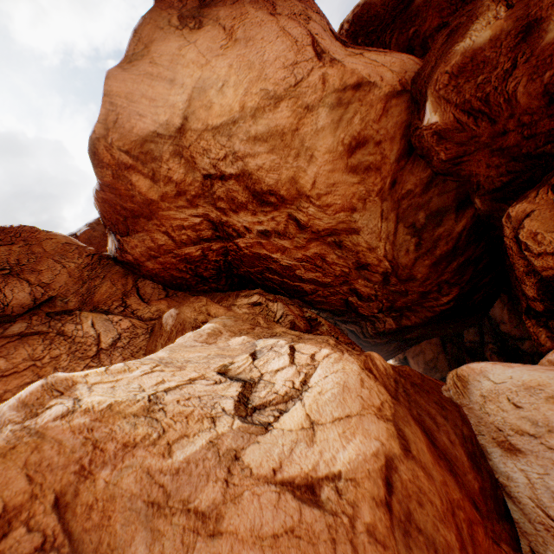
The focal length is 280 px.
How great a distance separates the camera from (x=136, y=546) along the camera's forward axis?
3.58m

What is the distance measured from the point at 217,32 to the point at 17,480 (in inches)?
656

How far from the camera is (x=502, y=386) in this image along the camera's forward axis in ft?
19.1

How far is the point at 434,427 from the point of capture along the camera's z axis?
6.06m

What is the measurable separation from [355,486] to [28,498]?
4537mm

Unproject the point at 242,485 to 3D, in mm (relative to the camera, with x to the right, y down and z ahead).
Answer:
(-516, 3141, 4180)

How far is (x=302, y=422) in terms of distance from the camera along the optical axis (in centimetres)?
532

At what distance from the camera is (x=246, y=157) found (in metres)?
12.3

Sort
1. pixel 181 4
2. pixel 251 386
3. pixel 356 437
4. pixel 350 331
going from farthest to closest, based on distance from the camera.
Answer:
pixel 350 331, pixel 181 4, pixel 251 386, pixel 356 437

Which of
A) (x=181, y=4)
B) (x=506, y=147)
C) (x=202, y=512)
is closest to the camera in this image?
(x=202, y=512)

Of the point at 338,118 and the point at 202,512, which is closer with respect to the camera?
the point at 202,512

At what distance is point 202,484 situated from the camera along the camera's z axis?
412 centimetres

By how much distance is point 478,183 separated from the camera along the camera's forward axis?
12.7 meters

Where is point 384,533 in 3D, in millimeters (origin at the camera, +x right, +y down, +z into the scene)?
(1554, 3701, 3994)

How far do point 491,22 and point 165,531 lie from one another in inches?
630

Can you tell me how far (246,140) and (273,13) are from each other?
7.24 meters

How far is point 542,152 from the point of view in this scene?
10.8 metres

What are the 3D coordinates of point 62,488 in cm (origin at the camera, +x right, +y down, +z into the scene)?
(-292, 288, 377)

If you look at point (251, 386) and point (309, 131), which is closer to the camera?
point (251, 386)

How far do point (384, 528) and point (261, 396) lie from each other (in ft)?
9.73

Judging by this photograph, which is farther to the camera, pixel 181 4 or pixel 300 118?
pixel 181 4

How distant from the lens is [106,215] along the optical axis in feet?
54.2

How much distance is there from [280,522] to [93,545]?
2390 millimetres
